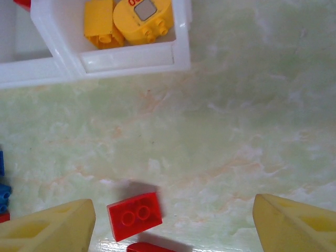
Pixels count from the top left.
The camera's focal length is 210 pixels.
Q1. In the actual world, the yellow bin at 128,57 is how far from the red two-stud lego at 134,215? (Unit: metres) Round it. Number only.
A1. 0.15

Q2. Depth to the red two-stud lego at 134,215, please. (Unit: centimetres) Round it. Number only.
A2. 20

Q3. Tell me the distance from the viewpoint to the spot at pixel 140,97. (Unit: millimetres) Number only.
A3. 231

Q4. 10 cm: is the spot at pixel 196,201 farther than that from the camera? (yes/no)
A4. yes

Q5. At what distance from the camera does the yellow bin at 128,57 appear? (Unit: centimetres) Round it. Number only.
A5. 19

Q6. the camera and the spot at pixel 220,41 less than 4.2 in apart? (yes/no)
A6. no

